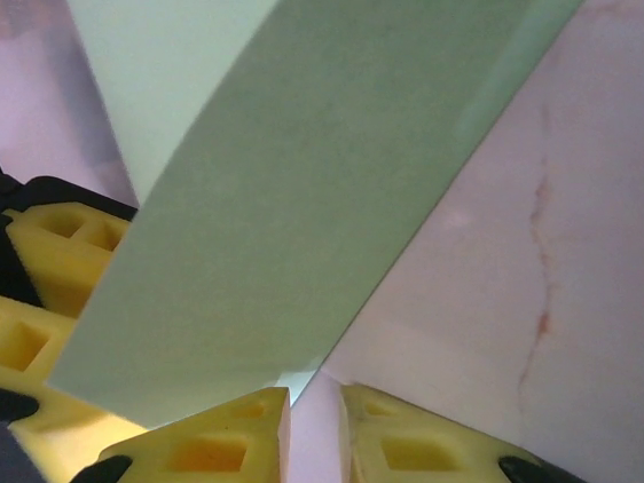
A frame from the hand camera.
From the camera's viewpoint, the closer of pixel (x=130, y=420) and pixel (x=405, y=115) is pixel (x=405, y=115).
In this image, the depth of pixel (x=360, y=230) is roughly 2.6 inches.
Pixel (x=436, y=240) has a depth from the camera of 2.5 inches.
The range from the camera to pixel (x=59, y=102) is 7.2 inches.
